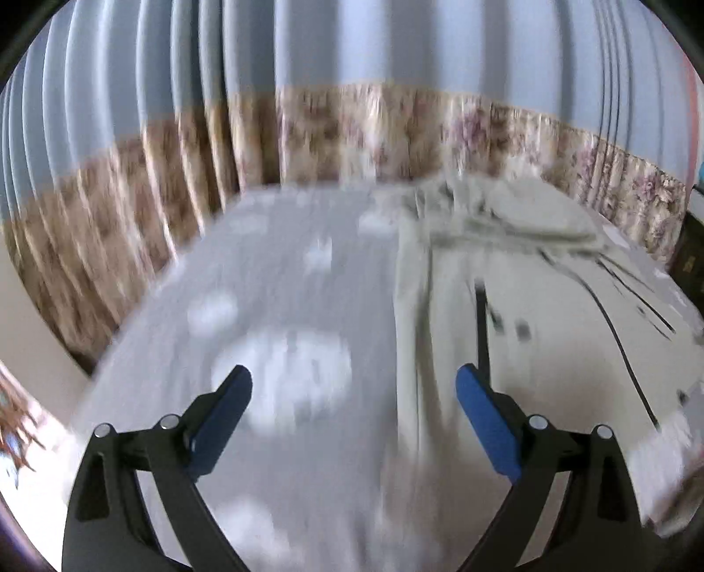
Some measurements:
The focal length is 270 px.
**Guess how far the spot at pixel (573,302) is from the lens. [millimeters]**
Approx. 262 mm.

**Report the depth value at the spot at pixel (334,494). [millimeters]**
Approx. 134 mm.

**Does the camera see the spot at pixel (271,401) from a shorter distance than the spot at pixel (507,223)? Reply YES or NO.**
YES.

**Give the 3D distance separating the spot at pixel (334,494) and the spot at pixel (271,401). [millimeters]**
Approx. 87 mm.

**how far is it the spot at pixel (573,302) to the spot at pixel (364,460)
[millimeters]**
Approx. 309 mm.

